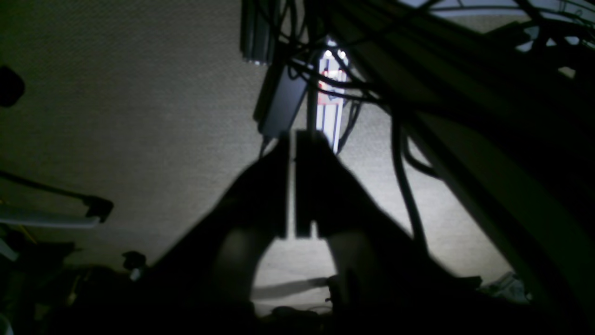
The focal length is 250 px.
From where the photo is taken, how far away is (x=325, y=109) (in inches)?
24.58

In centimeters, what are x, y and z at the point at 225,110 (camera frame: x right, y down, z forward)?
(-18.8, -14.4, 61.5)

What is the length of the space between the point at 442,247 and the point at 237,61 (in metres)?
1.017

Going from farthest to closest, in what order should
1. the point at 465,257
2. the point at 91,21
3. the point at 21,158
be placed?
1. the point at 465,257
2. the point at 21,158
3. the point at 91,21

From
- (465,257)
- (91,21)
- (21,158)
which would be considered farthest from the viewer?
(465,257)

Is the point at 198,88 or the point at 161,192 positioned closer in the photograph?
the point at 198,88

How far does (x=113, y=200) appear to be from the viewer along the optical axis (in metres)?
0.766

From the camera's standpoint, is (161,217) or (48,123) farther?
(161,217)

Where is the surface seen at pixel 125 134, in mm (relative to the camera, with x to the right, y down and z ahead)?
(-441, -89, 626)

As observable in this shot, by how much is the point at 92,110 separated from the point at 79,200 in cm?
34.9

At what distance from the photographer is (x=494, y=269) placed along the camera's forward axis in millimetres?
1183

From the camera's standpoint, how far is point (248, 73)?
0.567m

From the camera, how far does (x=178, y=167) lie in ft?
2.315

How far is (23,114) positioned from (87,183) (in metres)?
0.221

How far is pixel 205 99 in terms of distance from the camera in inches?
23.25

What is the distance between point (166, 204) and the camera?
79.2 cm

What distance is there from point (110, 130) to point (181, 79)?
0.239 meters

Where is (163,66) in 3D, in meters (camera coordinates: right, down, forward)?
(-0.293, -0.219, 0.532)

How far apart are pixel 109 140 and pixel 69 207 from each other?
0.326 meters

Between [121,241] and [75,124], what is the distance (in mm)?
479

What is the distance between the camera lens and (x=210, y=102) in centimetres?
59.7

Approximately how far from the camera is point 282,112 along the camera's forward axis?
0.615 m

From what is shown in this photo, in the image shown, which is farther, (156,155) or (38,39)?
(156,155)
